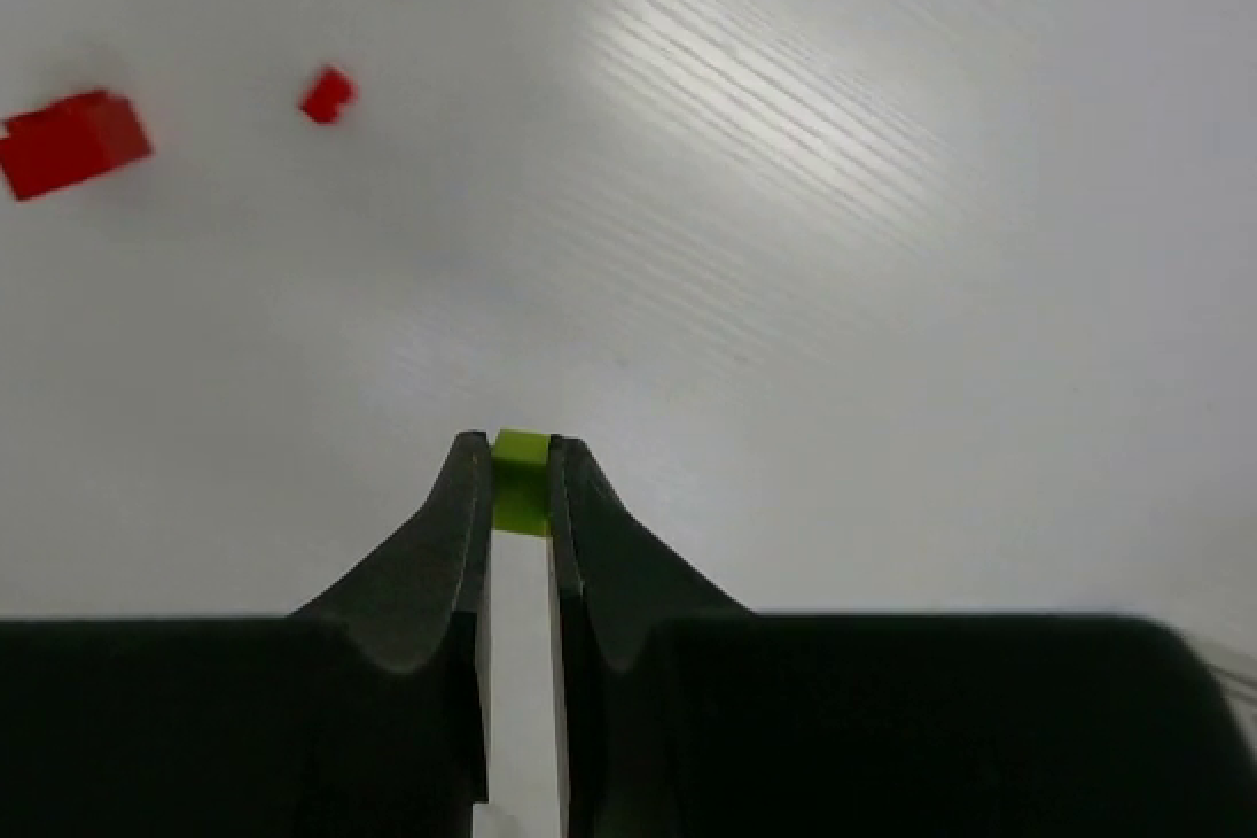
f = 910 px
**Going left to right through the image, is the red brick at (69, 141) the first of the tiny lime lego at (519, 480) and the red brick at (69, 141) you would count?**
yes

**Suppose the tiny lime lego at (519, 480) and the red brick at (69, 141) were shifted, keeping their distances from the camera, so it looked straight through both. Which would be at the back, the tiny lime lego at (519, 480) or the red brick at (69, 141)?**
the red brick

**Suppose the photo is turned upside down. Does the tiny lime lego at (519, 480) end up nearer the top than the red brick at (69, 141)?**
yes

**Suppose the camera were aimed squarely at the tiny lime lego at (519, 480). Which way, left or right, should it pan to center the red brick at (69, 141)?**
left

**If someone denied that the red brick at (69, 141) is nearer the camera than the tiny lime lego at (519, 480), would they be right or wrong?**
right

